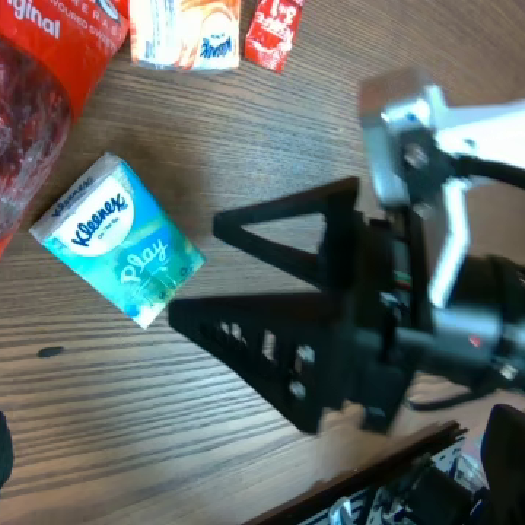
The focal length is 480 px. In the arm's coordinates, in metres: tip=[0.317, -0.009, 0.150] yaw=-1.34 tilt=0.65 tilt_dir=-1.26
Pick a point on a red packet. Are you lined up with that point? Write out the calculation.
Red packet: pixel (273, 28)
Going straight down, the gripper lands at: (40, 233)
Error right in the image ≈ 0.141 m
Error up in the image ≈ 0.085 m
Image right, in the arm's axes = (cos(yaw), sin(yaw)) = (cos(-1.34), sin(-1.34)) = (0.229, -0.973)
Image up, in the arm's axes = (-sin(yaw), cos(yaw)) = (0.973, 0.229)
Move = error right × image right + error up × image up = 0.141 × (0.229, -0.973) + 0.085 × (0.973, 0.229) = (0.115, -0.118) m
Goal = tip + move = (0.317, -0.009) + (0.115, -0.118) = (0.432, -0.127) m
Length of the move = √(0.115² + (-0.118)²) = 0.165 m
Lined up (within 0.02 m)? 0.165 ≥ 0.02, so no
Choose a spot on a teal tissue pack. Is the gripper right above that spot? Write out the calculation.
Teal tissue pack: pixel (108, 232)
Going straight down, the gripper lands at: (40, 233)
Error right in the image ≈ 0.027 m
Error up in the image ≈ -0.002 m
Image right, in the arm's axes = (cos(yaw), sin(yaw)) = (cos(-1.34), sin(-1.34)) = (0.229, -0.973)
Image up, in the arm's axes = (-sin(yaw), cos(yaw)) = (0.973, 0.229)
Move = error right × image right + error up × image up = 0.027 × (0.229, -0.973) + (-0.002) × (0.973, 0.229) = (0.004, -0.027) m
Goal = tip + move = (0.317, -0.009) + (0.004, -0.027) = (0.321, -0.036) m
Length of the move = √(0.004² + (-0.027)²) = 0.027 m
Lined up (within 0.02 m)? 0.027 ≥ 0.02, so no
